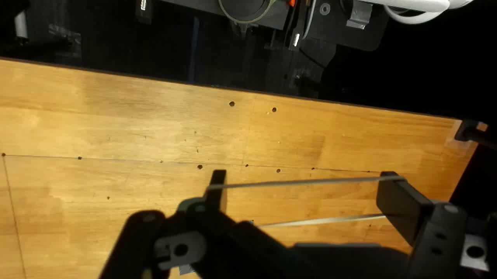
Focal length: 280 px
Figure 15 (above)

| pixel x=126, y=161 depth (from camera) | 49.3 cm |
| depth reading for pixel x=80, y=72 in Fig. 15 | 42.4 cm |
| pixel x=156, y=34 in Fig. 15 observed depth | 123.5 cm |
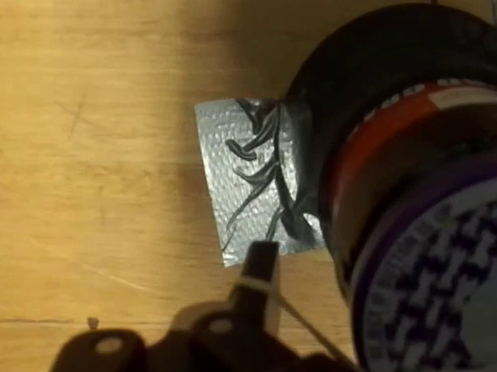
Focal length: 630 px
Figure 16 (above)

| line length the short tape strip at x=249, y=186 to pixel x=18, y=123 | 9.0 cm |
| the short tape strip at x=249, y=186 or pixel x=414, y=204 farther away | the short tape strip at x=249, y=186 |
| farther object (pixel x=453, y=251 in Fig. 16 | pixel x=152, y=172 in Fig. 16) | pixel x=152, y=172 in Fig. 16 |
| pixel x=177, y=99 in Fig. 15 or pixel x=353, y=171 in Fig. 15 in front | pixel x=177, y=99 in Fig. 15 |
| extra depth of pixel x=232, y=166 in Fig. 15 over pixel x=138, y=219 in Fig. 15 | 44.2 cm |
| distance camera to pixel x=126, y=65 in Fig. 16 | 23.8 cm |
